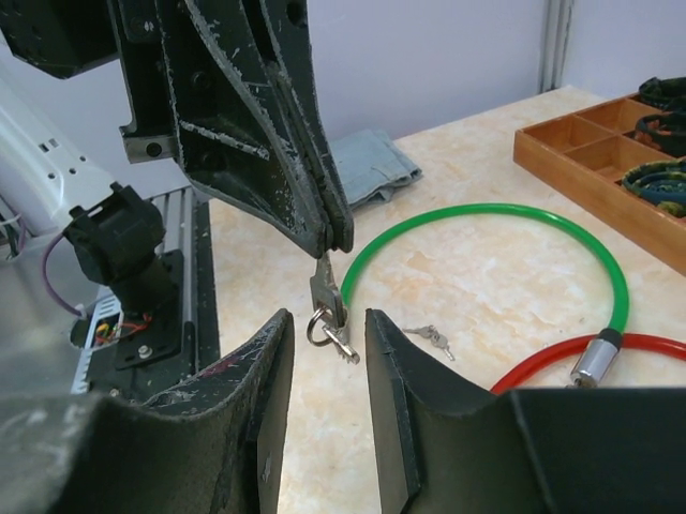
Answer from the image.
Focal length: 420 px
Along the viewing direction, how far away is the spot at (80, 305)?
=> Roughly 21.1 in.
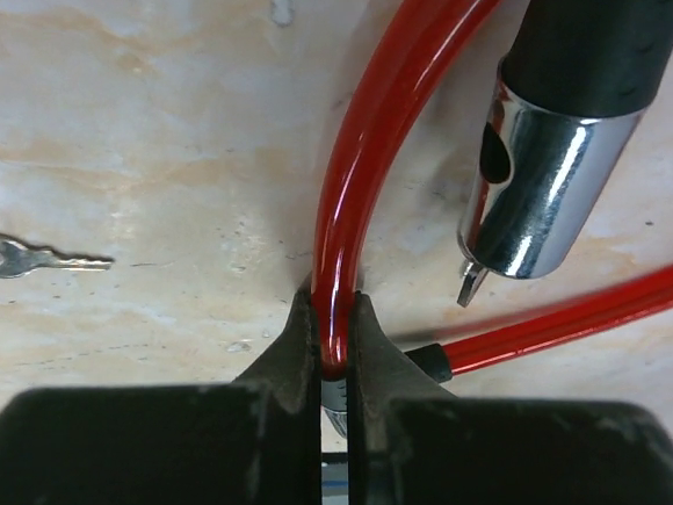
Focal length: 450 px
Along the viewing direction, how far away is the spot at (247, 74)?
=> Roughly 3.2 in.
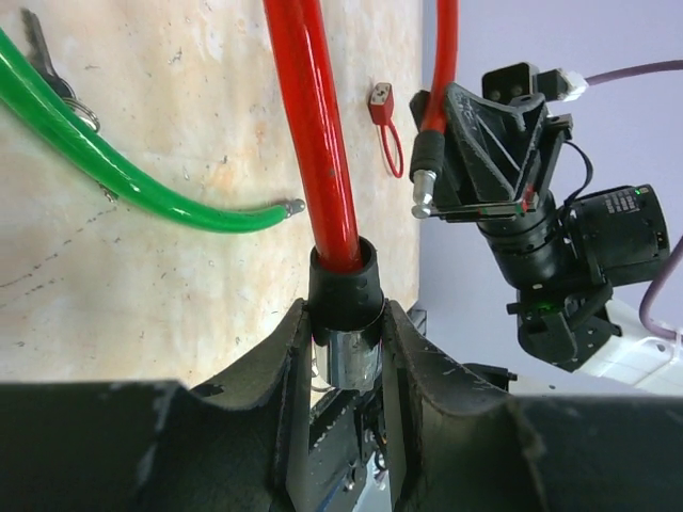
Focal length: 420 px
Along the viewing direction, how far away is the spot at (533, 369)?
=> Roughly 29.5 in.
